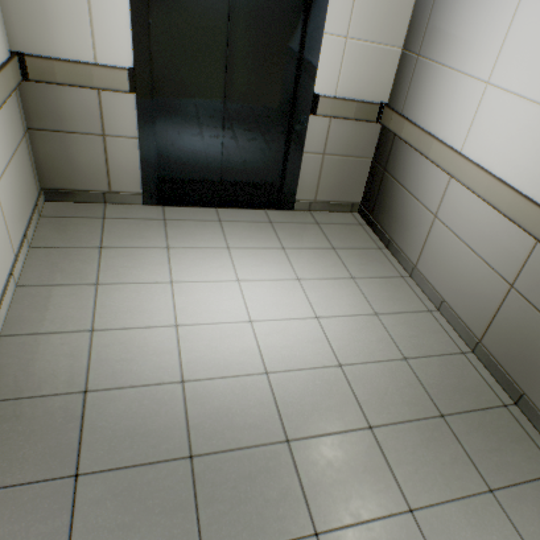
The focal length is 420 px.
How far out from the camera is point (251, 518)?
1817 millimetres

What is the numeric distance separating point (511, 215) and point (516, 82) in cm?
84

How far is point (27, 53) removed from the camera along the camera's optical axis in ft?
11.4

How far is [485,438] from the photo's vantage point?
7.59ft

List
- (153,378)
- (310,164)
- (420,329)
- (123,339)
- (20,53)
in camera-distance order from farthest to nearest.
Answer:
(310,164)
(20,53)
(420,329)
(123,339)
(153,378)

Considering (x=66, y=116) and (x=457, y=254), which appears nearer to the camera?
(x=457, y=254)

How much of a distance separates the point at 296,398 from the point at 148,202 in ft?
8.54

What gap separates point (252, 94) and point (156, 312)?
2.25 m

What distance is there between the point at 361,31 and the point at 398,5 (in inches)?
14.4

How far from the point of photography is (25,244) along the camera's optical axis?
332 cm

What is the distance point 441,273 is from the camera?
11.1 feet

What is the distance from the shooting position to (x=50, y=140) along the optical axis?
3.82 meters

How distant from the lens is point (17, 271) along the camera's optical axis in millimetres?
3068

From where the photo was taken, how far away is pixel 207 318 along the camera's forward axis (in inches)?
117

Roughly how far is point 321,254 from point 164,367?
1918 mm

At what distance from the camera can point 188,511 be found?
5.98 ft

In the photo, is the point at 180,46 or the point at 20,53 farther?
the point at 180,46

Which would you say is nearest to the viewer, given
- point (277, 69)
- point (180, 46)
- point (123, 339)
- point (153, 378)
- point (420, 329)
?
point (153, 378)

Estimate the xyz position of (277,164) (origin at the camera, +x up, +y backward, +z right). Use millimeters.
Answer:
(1044, -4456, 108)

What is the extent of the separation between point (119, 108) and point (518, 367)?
3.65 m

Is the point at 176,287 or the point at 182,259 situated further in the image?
the point at 182,259

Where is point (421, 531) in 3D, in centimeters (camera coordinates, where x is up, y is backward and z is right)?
(-125, -182, 72)

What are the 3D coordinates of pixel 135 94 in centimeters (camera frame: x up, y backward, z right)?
(140, -376, -106)
